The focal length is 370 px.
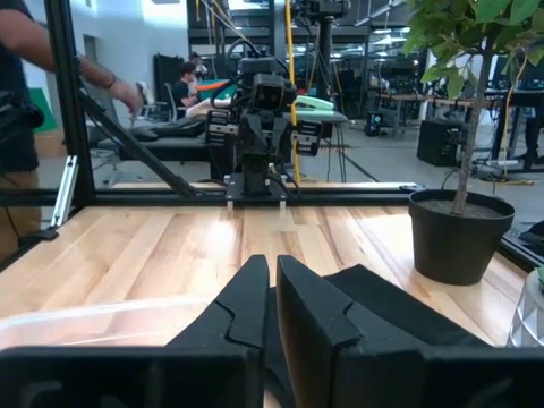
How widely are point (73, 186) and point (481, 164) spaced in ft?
14.16

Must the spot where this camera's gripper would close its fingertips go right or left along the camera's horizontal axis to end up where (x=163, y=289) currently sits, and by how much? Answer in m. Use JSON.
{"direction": "left", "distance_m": 0.137}

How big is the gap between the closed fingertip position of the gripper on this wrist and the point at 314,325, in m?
0.04

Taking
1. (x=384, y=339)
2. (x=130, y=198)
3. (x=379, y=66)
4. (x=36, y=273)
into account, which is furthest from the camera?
(x=379, y=66)

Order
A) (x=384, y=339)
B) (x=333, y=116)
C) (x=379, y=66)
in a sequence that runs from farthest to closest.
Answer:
1. (x=379, y=66)
2. (x=333, y=116)
3. (x=384, y=339)

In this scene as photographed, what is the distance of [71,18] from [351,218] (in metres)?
0.62

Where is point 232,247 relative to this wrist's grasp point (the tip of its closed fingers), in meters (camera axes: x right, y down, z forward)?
(-0.064, 0.049, 0.466)

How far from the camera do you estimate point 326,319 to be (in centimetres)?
7.0

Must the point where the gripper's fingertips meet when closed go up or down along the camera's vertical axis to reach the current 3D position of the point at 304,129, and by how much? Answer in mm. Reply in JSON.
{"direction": "up", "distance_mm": 140}

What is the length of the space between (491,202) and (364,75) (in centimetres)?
474.5

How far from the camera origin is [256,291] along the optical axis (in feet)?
0.26

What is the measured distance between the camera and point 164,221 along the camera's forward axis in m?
0.67

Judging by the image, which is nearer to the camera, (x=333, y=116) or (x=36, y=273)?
(x=36, y=273)

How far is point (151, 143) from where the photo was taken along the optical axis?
3.711ft

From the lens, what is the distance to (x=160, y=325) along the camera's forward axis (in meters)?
0.38

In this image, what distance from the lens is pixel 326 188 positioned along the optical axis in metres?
0.86

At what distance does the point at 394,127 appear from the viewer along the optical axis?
524.1 centimetres

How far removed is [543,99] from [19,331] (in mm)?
4767

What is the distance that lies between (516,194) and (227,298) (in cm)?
398.6

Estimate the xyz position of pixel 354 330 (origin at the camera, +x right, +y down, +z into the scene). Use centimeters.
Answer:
(1.4, 2.2, 6.5)

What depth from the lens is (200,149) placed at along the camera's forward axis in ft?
3.80

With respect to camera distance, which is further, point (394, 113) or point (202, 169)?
point (394, 113)

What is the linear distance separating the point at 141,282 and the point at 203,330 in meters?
0.44

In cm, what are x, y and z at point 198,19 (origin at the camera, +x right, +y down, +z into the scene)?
(-88.3, -221.4, 436.7)

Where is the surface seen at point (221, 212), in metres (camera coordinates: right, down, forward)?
(-0.102, 0.017, 0.732)

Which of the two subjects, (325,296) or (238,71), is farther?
(238,71)

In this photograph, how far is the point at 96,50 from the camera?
454.5 cm
